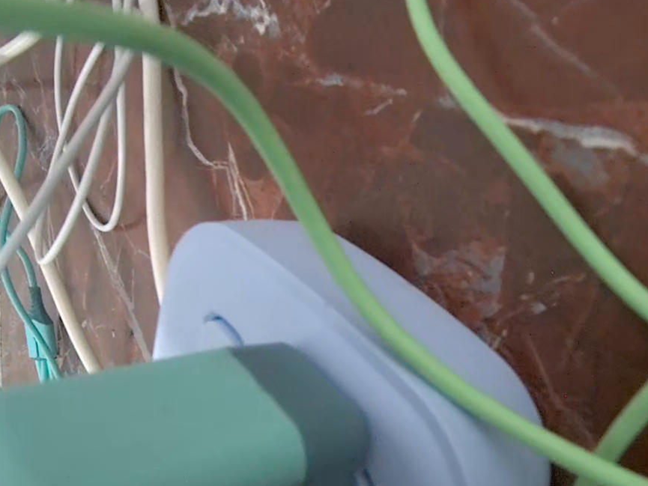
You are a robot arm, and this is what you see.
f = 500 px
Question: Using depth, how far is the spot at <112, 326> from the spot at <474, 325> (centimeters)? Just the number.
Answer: 20.9

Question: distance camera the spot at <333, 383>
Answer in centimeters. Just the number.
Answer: 8.3

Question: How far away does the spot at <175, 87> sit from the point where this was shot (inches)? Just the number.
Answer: 7.9

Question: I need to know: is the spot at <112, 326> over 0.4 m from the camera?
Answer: No.

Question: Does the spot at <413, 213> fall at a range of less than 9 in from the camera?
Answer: Yes.

